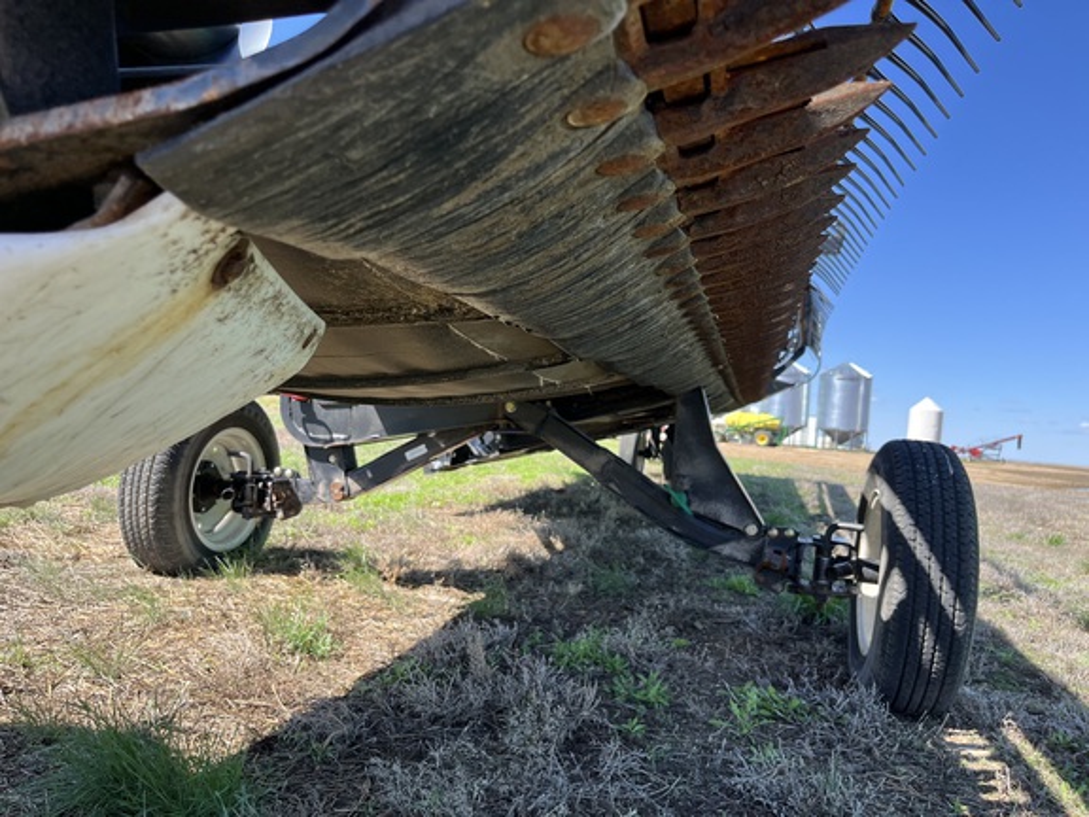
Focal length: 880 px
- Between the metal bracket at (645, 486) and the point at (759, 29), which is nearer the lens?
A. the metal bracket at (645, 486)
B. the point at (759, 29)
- B. the point at (759, 29)
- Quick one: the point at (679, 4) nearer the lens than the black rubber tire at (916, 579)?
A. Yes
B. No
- A. Yes
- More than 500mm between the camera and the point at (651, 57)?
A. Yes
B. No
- A. Yes
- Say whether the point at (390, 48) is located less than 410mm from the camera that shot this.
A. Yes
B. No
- B. No
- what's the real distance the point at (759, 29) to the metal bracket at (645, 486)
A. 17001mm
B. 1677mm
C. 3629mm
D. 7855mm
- B. 1677mm
